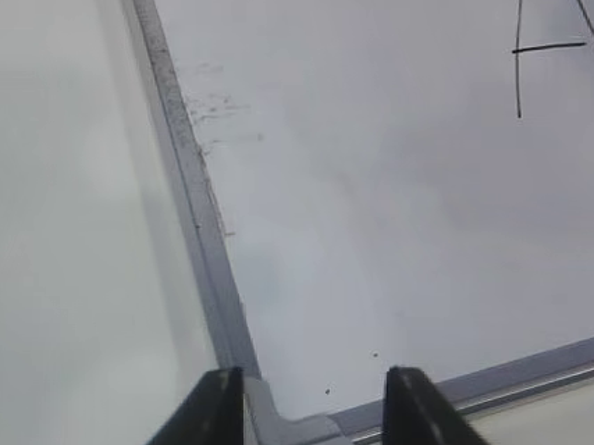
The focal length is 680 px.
depth from camera for the point at <148, 148>
Use cm. No need to be exact.
35 centimeters
What is the depth value of the point at <319, 209> in cm? No need to be exact.
34 centimeters
If I'm looking through this camera, how far away is the point at <103, 287> in cm? No need to be exact.
32 centimeters
Estimate the camera's range to the point at <162, 13>. Use cm. No need to be exact.
39 centimeters
Farther one, the point at <68, 116> or the point at <256, 328>?
the point at <68, 116>
Quick one: depth of the point at <317, 184> in cm? No need to be exact.
34 centimeters
